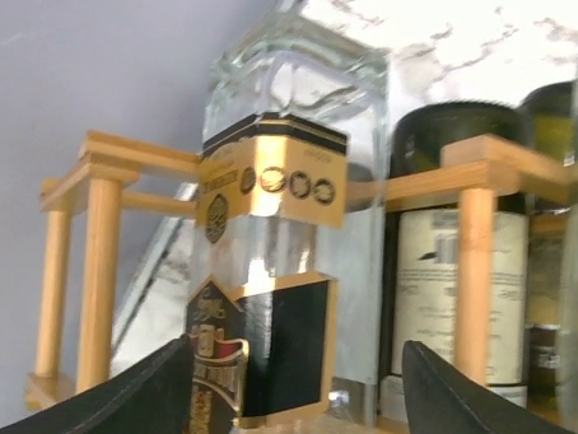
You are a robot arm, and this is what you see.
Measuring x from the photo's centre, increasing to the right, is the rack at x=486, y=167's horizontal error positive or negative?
positive
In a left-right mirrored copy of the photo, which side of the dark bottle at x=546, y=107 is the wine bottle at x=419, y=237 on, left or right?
right
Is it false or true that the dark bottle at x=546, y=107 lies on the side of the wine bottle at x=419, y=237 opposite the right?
false
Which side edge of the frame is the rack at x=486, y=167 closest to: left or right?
right
